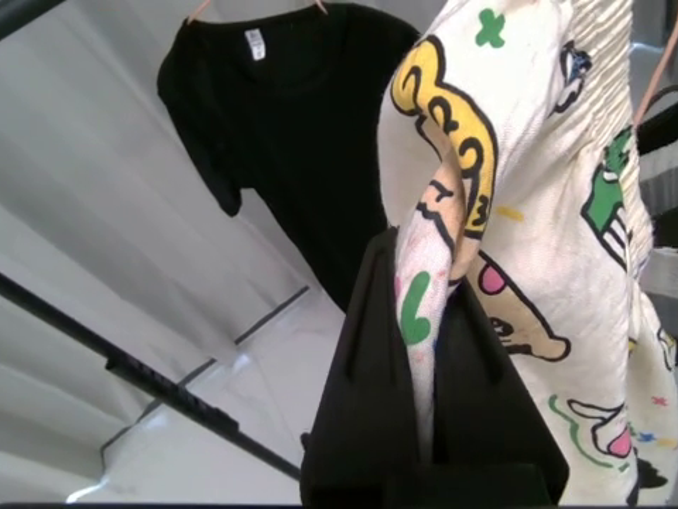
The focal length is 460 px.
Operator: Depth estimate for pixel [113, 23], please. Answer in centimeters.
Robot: 100.5 centimeters from the camera.
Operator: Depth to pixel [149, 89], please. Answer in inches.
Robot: Roughly 43.4 inches from the viewpoint.
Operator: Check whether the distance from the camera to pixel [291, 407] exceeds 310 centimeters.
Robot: nope
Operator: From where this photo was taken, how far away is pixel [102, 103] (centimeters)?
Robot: 107.7 centimeters.
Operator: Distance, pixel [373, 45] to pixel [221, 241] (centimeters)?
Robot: Estimated: 104.1 centimeters.
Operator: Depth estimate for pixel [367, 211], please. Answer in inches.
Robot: It's 26.9 inches away.
